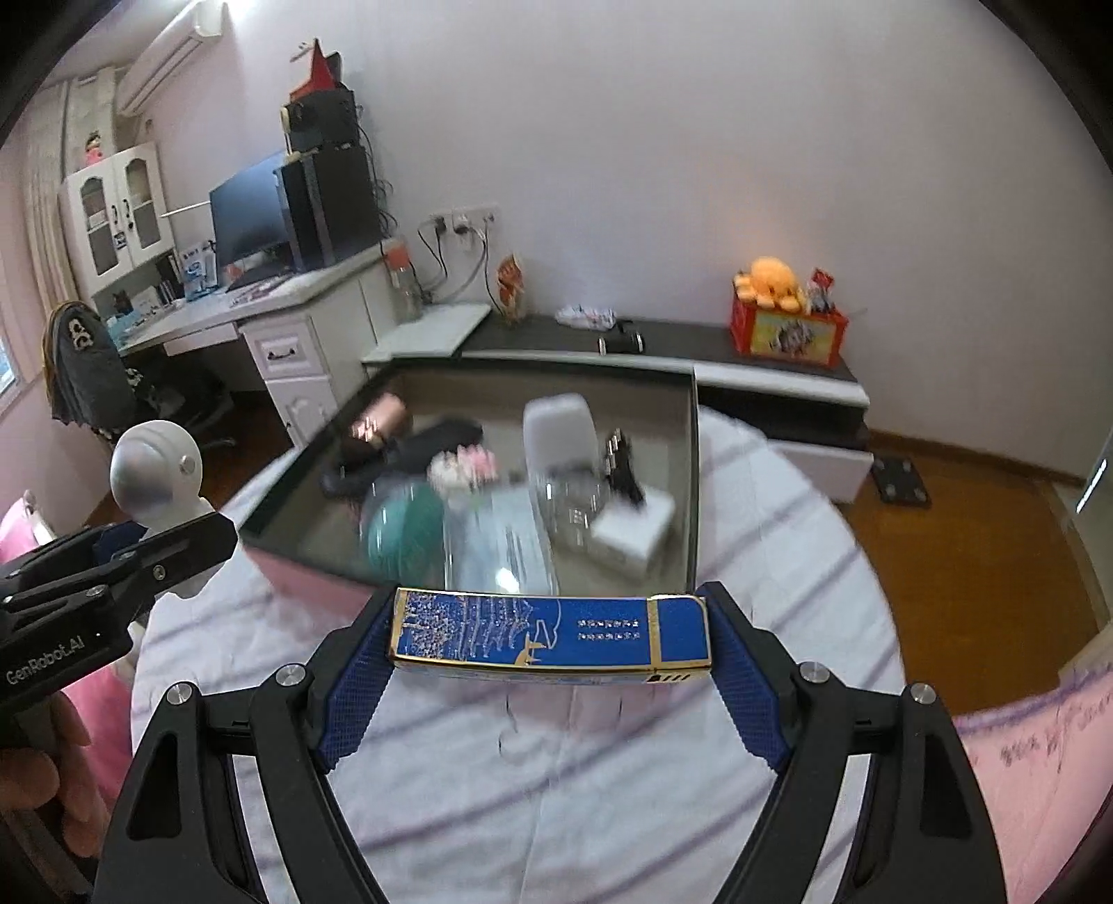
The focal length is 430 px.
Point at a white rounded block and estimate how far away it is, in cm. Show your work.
Location: (561, 428)
Edge pixels: (523, 439), (595, 429)
Span in pixels = √((595 - 523)² + (439 - 429)²) = 73 px
True span ≈ 5.1 cm
Distance = focal length × true span / span in pixels = 430 × 5.1 / 73 = 30.0 cm
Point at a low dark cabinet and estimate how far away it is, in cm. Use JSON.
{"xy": [696, 348], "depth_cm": 114.3}
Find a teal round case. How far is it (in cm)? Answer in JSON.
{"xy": [407, 529], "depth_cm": 24.0}
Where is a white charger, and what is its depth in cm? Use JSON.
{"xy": [630, 533], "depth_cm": 25.1}
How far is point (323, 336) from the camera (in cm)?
101.5
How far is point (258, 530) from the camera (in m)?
0.247
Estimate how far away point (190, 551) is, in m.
0.110
